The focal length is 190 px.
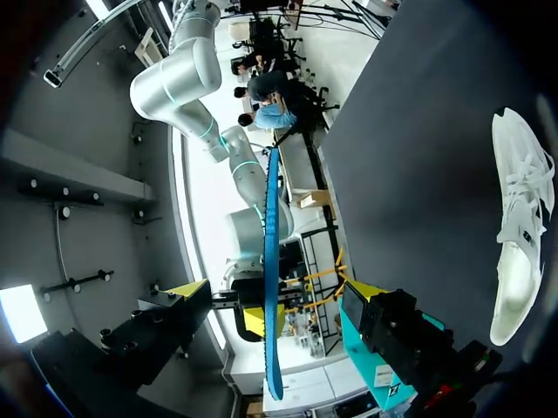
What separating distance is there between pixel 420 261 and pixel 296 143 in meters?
3.414

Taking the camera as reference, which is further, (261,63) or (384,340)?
(261,63)

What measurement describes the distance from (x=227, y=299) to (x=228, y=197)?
3.072 meters

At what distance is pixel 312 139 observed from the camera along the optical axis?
125.79 inches

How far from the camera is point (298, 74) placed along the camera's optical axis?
260.3 centimetres

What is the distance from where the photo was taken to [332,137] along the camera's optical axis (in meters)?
0.719

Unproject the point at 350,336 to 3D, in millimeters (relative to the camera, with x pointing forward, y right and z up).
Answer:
(609, 309, -523)

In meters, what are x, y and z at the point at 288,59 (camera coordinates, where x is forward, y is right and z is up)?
(2.428, 0.194, 2.742)

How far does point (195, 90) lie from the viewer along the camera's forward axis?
0.829ft

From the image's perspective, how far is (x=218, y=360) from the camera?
2661 mm

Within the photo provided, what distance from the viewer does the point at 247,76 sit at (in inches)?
129.15

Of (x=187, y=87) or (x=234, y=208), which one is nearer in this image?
(x=187, y=87)

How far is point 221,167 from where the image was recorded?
10.465 feet

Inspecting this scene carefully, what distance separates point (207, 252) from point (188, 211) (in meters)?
0.826

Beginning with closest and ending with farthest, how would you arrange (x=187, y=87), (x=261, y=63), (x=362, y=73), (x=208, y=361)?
(x=187, y=87), (x=362, y=73), (x=261, y=63), (x=208, y=361)

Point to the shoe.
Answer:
[519, 235]

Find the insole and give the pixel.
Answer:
[271,278]

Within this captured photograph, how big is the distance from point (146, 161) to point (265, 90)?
2.512 meters

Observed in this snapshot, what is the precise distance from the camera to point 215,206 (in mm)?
3156
